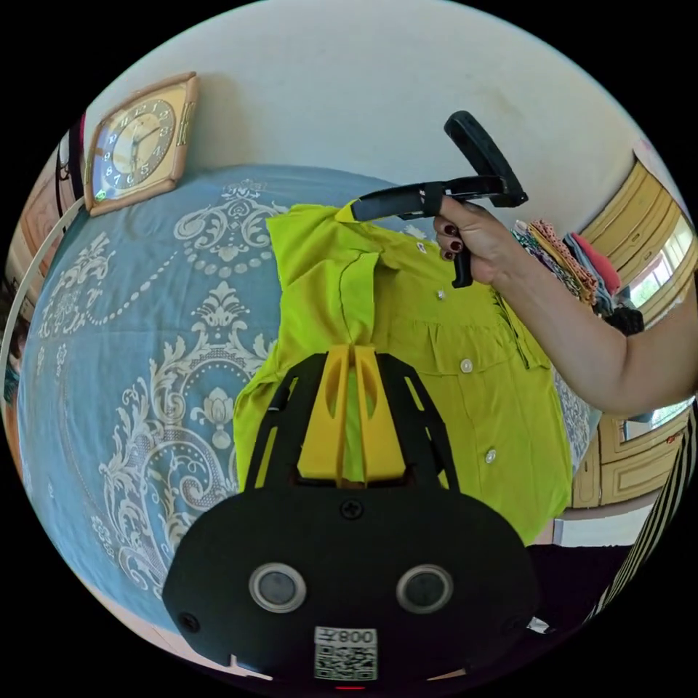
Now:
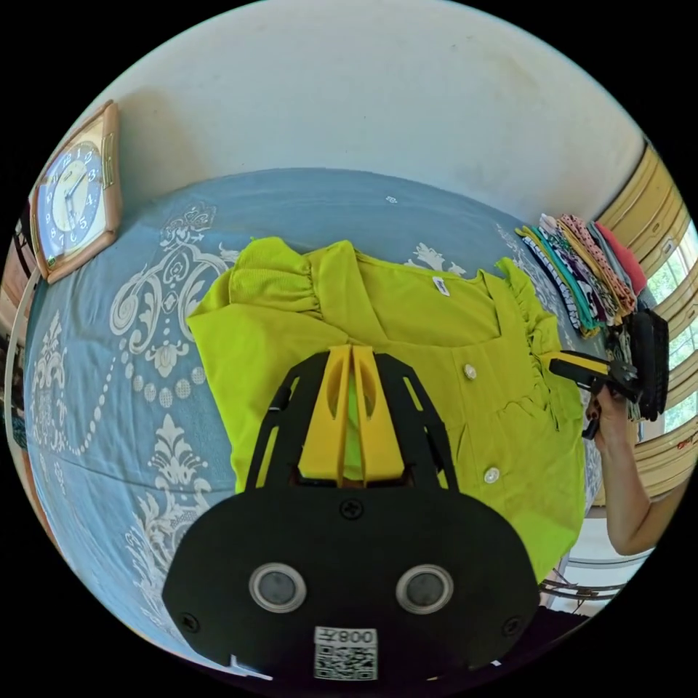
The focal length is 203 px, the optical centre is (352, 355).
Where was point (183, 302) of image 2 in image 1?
[246, 226]
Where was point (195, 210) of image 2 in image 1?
[249, 180]
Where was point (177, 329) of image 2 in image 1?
[240, 238]
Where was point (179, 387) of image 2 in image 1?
[238, 267]
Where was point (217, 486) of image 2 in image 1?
[254, 326]
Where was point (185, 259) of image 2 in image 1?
[246, 205]
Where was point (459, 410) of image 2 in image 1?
[435, 312]
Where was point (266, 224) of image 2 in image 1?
[305, 196]
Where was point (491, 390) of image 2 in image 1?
[460, 309]
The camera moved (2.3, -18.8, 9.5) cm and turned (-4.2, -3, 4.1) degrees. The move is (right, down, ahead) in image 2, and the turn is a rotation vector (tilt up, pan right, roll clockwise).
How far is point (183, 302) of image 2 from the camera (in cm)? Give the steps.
Match in image 1: (246, 226)
Lens distortion: too large to triangulate
Estimated depth ≈ 22.0 cm
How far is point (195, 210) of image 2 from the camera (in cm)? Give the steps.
Match in image 1: (249, 180)
Lens distortion: too large to triangulate
Estimated depth ≈ 27.4 cm
